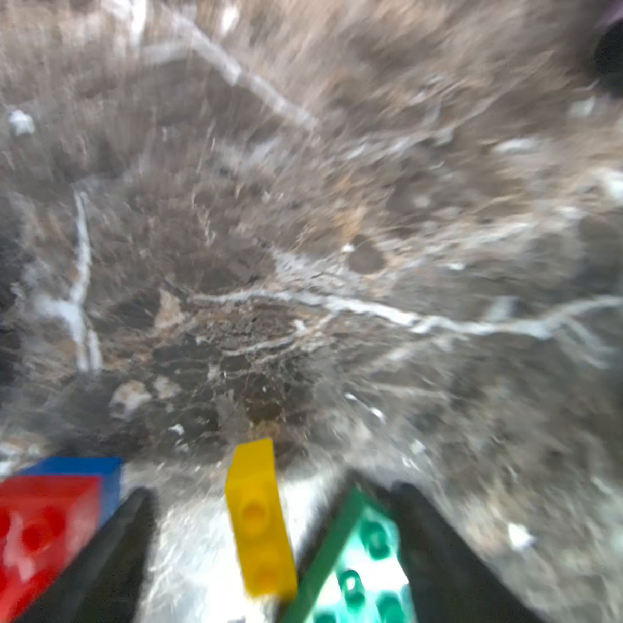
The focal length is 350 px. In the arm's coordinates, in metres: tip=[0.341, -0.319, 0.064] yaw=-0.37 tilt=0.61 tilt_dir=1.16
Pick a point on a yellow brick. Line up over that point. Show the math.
Yellow brick: pixel (258, 518)
Spot straight below the gripper: (268, 487)
Error right in the image ≈ -0.002 m
Error up in the image ≈ -0.007 m
Image right, in the arm's axes = (cos(yaw), sin(yaw)) = (cos(-0.37), sin(-0.37)) = (0.932, -0.362)
Image up, in the arm's axes = (-sin(yaw), cos(yaw)) = (0.362, 0.932)
Move = error right * image right + error up * image up = -0.002 * (0.932, -0.362) + (-0.007) * (0.362, 0.932) = (-0.004, -0.006) m
Goal = tip + move = (0.341, -0.319) + (-0.004, -0.006) = (0.337, -0.325) m
Distance to move = sqrt((-0.004)^2 + (-0.006)^2) = 0.007 m
Lined up before the move (within 0.02 m)? 0.007 < 0.02, so yes
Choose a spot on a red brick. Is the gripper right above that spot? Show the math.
Red brick: pixel (22, 528)
Spot straight below the gripper: (268, 487)
Error right in the image ≈ -0.071 m
Error up in the image ≈ -0.010 m
Image right, in the arm's axes = (cos(yaw), sin(yaw)) = (cos(-0.37), sin(-0.37)) = (0.932, -0.362)
Image up, in the arm's axes = (-sin(yaw), cos(yaw)) = (0.362, 0.932)
Move = error right * image right + error up * image up = -0.071 * (0.932, -0.362) + (-0.010) * (0.362, 0.932) = (-0.070, 0.016) m
Goal = tip + move = (0.341, -0.319) + (-0.070, 0.016) = (0.271, -0.303) m
Distance to move = sqrt((-0.070)^2 + 0.016^2) = 0.072 m
Lined up (within 0.02 m)? 0.072 >= 0.02, so no
